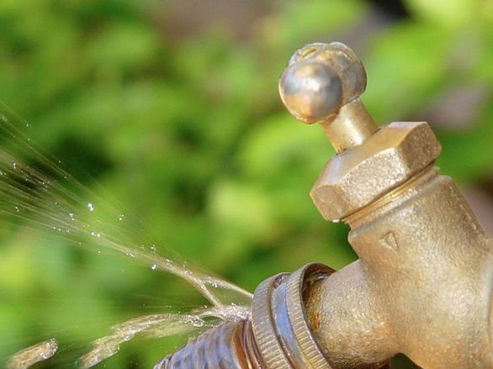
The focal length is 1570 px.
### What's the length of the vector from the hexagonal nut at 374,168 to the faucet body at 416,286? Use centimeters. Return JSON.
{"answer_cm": 2.6}

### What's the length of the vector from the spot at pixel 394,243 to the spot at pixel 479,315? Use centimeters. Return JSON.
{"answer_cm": 2.1}

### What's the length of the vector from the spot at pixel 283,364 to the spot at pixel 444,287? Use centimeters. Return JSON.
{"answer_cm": 3.5}

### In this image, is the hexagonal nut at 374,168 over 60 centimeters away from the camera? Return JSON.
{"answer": false}

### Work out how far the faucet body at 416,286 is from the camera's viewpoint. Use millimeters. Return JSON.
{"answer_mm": 306}

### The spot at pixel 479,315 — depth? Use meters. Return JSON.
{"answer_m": 0.299}

